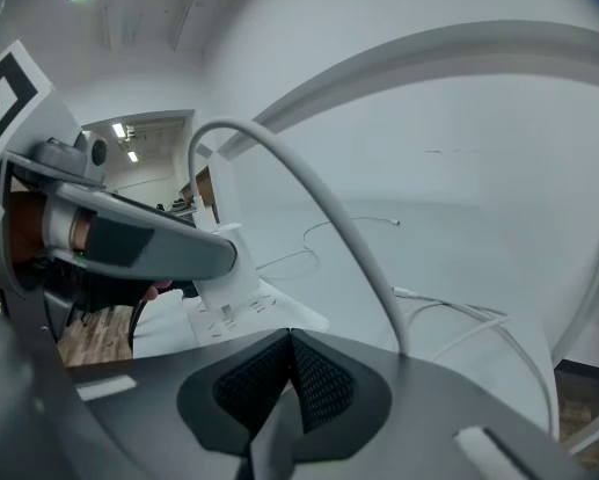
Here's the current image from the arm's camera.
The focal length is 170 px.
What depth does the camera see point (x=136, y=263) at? It's 0.2 feet away.
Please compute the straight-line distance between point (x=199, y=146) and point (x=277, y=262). Looks like 8.9 feet.
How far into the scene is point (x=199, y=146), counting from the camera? It's about 7.1 feet away.
